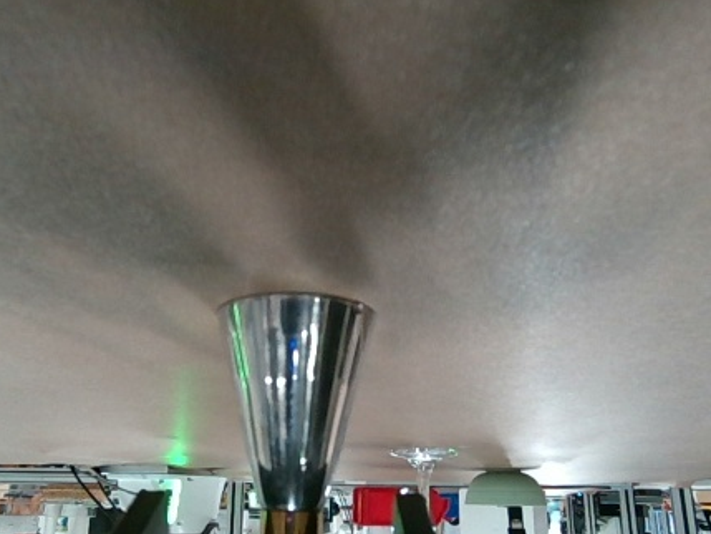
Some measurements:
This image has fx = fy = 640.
[request] Checking: how far is the spot at pixel [60, 264] from my camera right now?
[reply] 12.5cm
[request] Say the depth of the spot at pixel [72, 398].
[reply] 29.7cm
[request] is the spot at pixel [146, 428] further away than 90cm from cam
[reply] nope
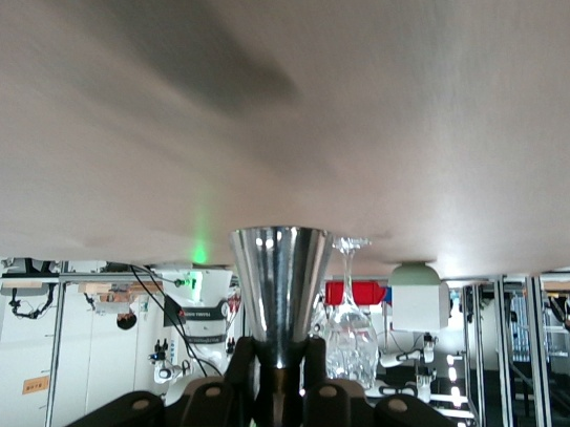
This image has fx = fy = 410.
[request] Checking: how far is the spot at pixel [564, 44] from my camera right now?
[reply] 11.2cm
[request] Say the depth of the spot at pixel [333, 180].
[reply] 25.7cm
[request] is the spot at pixel [140, 175] further away than 10cm from cam
[reply] yep
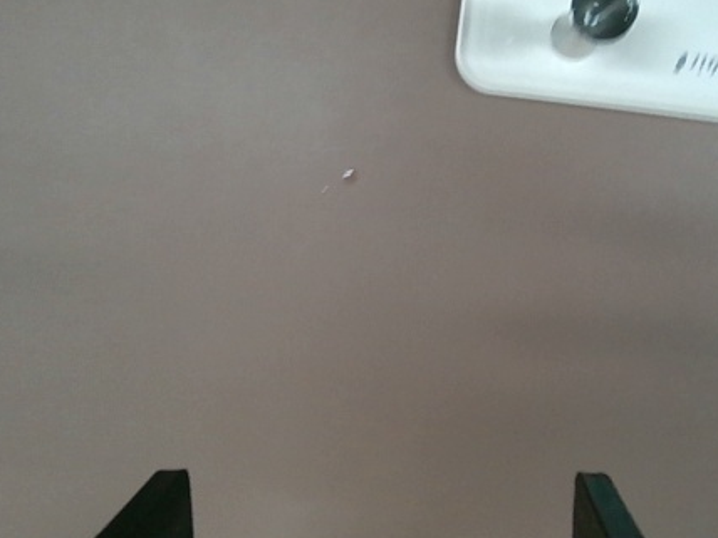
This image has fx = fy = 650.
[request] Checking: how far is the spot at pixel [234, 183] from my camera right now?
[reply] 60.3cm
[request] Say the depth of the spot at pixel [515, 223].
[reply] 57.7cm
[request] is the spot at pixel [176, 439] further away than 40cm from cam
[reply] yep
